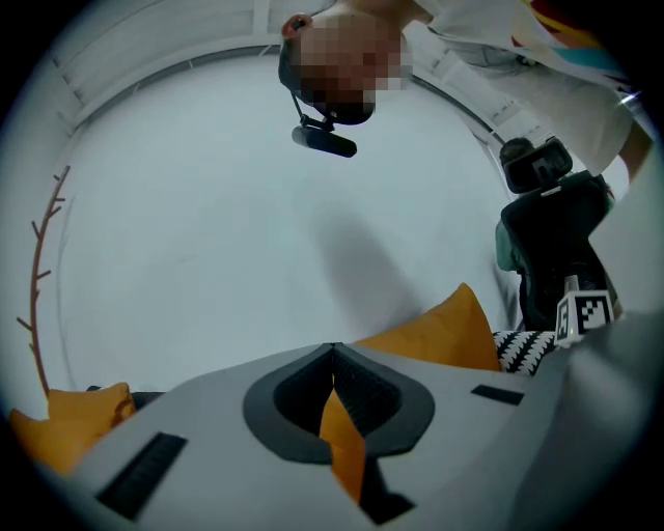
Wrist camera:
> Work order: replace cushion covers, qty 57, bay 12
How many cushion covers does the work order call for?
57 cushion covers
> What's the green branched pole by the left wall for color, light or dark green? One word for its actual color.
Brown
> Please tell me the depth of the pale wall at pixel (x=209, y=239) as seen from the camera. Use millimeters. A rough figure will do.
about 395 millimetres
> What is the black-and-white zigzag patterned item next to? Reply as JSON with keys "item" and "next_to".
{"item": "black-and-white zigzag patterned item", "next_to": "orange cushion"}
> Is the spot at (x=204, y=223) less than 900 millimetres from the camera?
yes
> Where along the depth axis is the spot at (x=350, y=330), counting from the camera in millimeters? A rough figure will do.
about 443 millimetres
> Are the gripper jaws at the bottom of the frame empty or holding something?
They look empty, with nothing clearly gripped between them.
> Judging by depth only, is the spot at (x=336, y=287) nearer to the viewer than the spot at (x=360, y=173)?
yes
